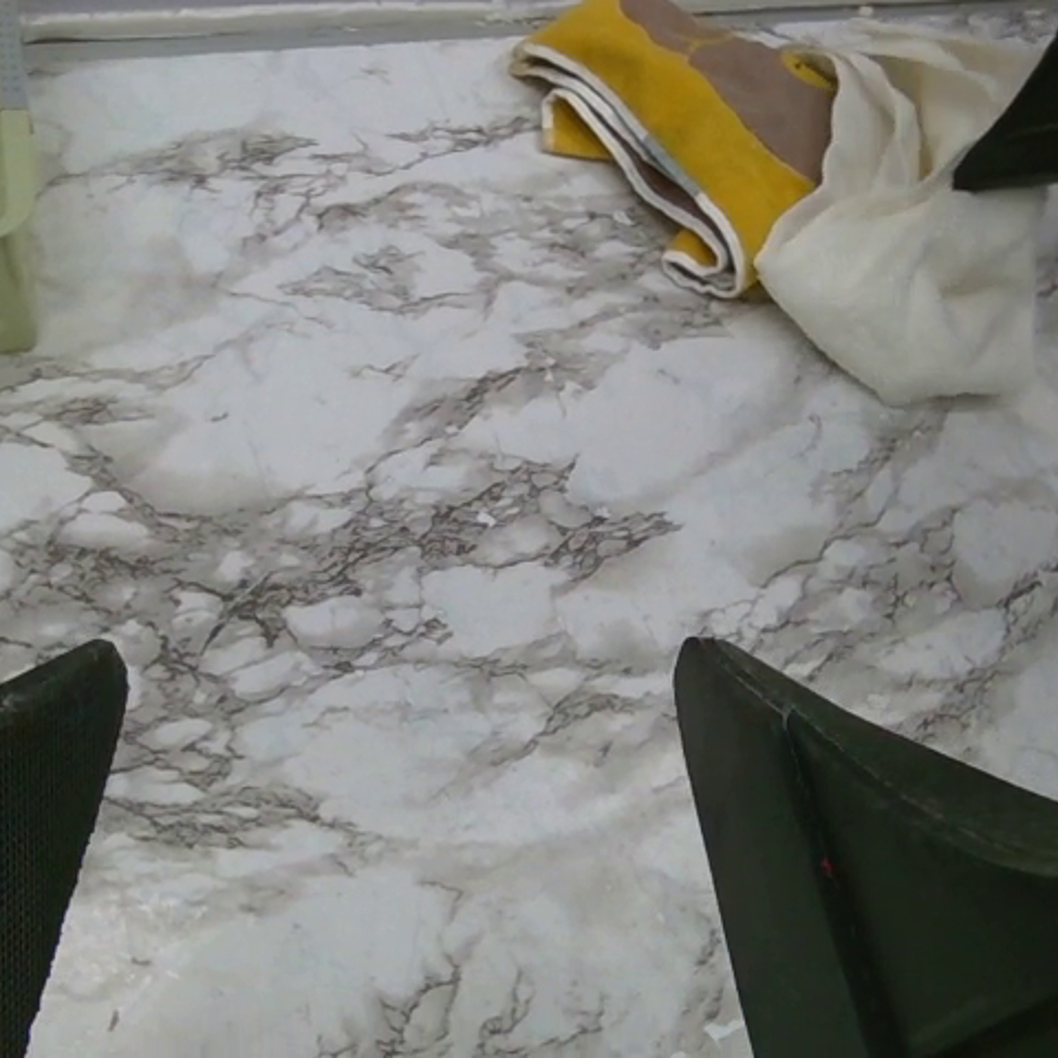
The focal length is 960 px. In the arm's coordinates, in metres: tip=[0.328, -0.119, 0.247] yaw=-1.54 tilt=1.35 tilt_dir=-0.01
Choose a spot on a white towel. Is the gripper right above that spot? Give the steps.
White towel: at (893, 263)
Where the gripper would land: (319, 870)
Offset right in the image ≈ 0.265 m
Offset up in the image ≈ 0.280 m
Image right, in the arm's axes = (cos(yaw), sin(yaw)) = (cos(-1.54), sin(-1.54)) = (0.031, -1.000)
Image up, in the arm's axes = (-sin(yaw), cos(yaw)) = (1.000, 0.031)
Move = offset right * image right + offset up * image up = 0.265 * (0.031, -1.000) + 0.280 * (1.000, 0.031) = (0.288, -0.256) m
New position = tip + move = (0.328, -0.119) + (0.288, -0.256) = (0.616, -0.375) m
Distance to move = sqrt(0.288^2 + (-0.256)^2) = 0.385 m
Lined up (within 0.02 m)? 0.385 >= 0.02, so no
